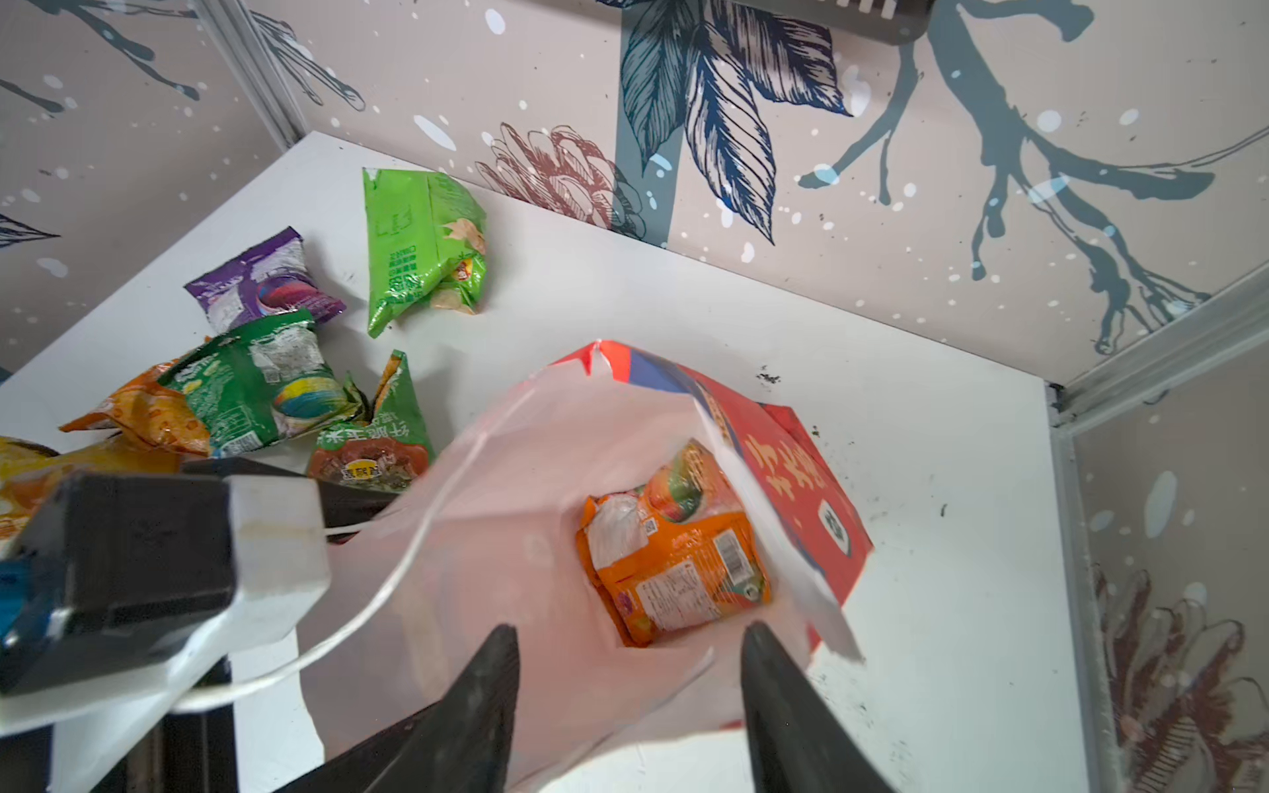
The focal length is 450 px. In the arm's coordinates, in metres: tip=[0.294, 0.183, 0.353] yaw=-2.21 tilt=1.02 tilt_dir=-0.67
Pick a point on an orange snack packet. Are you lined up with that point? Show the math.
Orange snack packet: at (679, 562)
Going straight down, the gripper lands at: (613, 673)
Gap right in the picture ≈ 0.052 m
Gap up in the picture ≈ 0.070 m
Picture right, in the arm's axes = (cos(yaw), sin(yaw)) = (cos(-2.21), sin(-2.21)) = (-0.597, -0.803)
Picture up, in the arm's axes = (-sin(yaw), cos(yaw)) = (0.803, -0.597)
Move = gap right × picture right + gap up × picture up = 0.052 × (-0.597, -0.803) + 0.070 × (0.803, -0.597) = (0.025, -0.084) m
New position = tip + move = (0.294, 0.183) + (0.025, -0.084) = (0.319, 0.099) m
Distance to move = √(0.025² + (-0.084)²) = 0.088 m
Lined up (within 0.02 m)? 0.088 ≥ 0.02, so no
